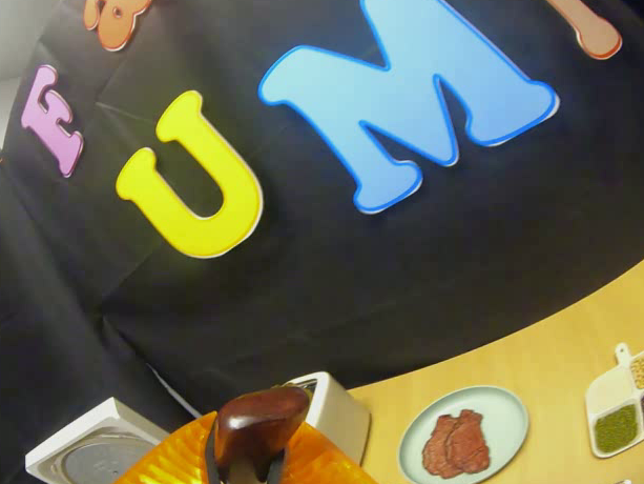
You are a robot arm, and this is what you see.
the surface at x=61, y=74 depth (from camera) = 20.3 inches
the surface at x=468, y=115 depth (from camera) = 15.2 inches
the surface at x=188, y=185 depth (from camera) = 22.1 inches
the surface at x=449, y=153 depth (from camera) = 16.6 inches
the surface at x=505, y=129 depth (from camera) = 14.9 inches
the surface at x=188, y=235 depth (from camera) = 23.6 inches
